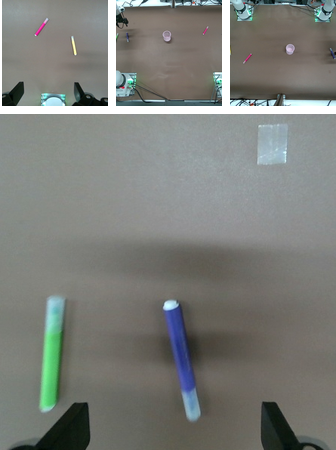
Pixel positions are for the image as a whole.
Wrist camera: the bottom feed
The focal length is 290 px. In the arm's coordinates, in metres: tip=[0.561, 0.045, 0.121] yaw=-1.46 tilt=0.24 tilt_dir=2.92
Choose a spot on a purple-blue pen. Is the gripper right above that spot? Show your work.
Purple-blue pen: pixel (180, 359)
Spot straight below the gripper: (194, 319)
Error right in the picture: about -0.012 m
Error up in the picture: about -0.039 m
Picture right, in the arm's axes = (cos(yaw), sin(yaw)) = (cos(-1.46), sin(-1.46)) = (0.111, -0.994)
Picture up, in the arm's axes = (-sin(yaw), cos(yaw)) = (0.994, 0.111)
Move = error right * picture right + error up * picture up = -0.012 * (0.111, -0.994) + (-0.039) * (0.994, 0.111) = (-0.040, 0.008) m
Goal = tip + move = (0.561, 0.045) + (-0.040, 0.008) = (0.521, 0.053) m
Length of the move = sqrt((-0.040)^2 + 0.008^2) = 0.041 m
Lined up (within 0.02 m)? 0.041 >= 0.02, so no
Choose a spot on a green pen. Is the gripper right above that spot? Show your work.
Green pen: pixel (51, 355)
Spot straight below the gripper: (194, 319)
Error right in the picture: about -0.150 m
Error up in the picture: about -0.039 m
Picture right, in the arm's axes = (cos(yaw), sin(yaw)) = (cos(-1.46), sin(-1.46)) = (0.111, -0.994)
Picture up, in the arm's axes = (-sin(yaw), cos(yaw)) = (0.994, 0.111)
Move = error right * picture right + error up * picture up = -0.150 * (0.111, -0.994) + (-0.039) * (0.994, 0.111) = (-0.055, 0.145) m
Goal = tip + move = (0.561, 0.045) + (-0.055, 0.145) = (0.506, 0.190) m
Length of the move = sqrt((-0.055)^2 + 0.145^2) = 0.155 m
Lined up (within 0.02 m)? 0.155 >= 0.02, so no
